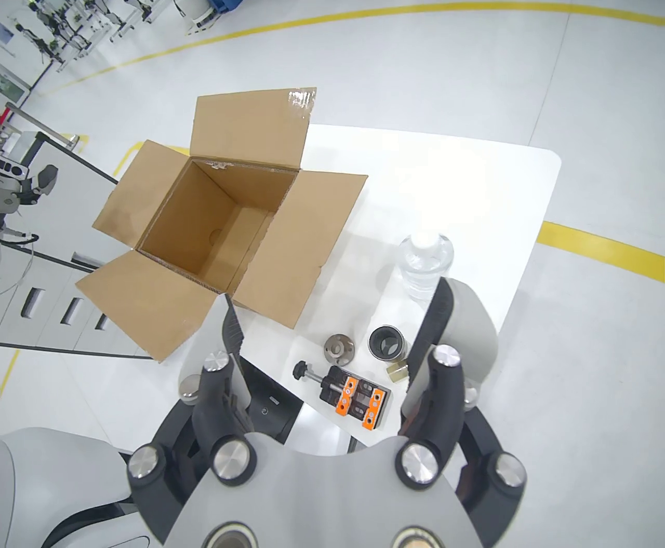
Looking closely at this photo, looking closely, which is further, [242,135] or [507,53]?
[507,53]

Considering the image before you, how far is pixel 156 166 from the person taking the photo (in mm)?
544

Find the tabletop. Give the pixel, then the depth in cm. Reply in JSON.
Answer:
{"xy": [467, 181], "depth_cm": 45.4}

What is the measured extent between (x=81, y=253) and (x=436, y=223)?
48.72 inches

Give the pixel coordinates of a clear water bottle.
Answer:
(426, 265)

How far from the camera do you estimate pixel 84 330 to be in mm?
975

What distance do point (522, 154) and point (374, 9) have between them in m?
2.327

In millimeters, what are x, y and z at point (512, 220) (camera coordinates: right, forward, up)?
(307, 405, 86)

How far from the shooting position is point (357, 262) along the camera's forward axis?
0.488 meters

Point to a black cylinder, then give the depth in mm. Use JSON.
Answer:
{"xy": [386, 344], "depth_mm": 381}

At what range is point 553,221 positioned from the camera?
0.935 m

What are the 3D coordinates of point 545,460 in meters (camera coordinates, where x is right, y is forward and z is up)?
(0.678, 0.724, -0.583)

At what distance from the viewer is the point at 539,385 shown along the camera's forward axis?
2.626 ft

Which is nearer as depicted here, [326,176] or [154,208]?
[326,176]

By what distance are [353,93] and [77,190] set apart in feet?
5.091

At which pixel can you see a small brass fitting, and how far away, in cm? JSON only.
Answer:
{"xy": [397, 371], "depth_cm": 38.2}

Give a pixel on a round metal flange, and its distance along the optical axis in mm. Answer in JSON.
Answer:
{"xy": [338, 348], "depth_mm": 435}

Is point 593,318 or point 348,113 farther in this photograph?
point 348,113

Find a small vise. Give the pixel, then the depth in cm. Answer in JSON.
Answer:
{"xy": [353, 396], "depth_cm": 39.0}

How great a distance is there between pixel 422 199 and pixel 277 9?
10.712ft

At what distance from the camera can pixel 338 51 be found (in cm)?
177.2

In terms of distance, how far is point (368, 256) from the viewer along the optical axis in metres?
0.484

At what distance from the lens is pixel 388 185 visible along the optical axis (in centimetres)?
51.7
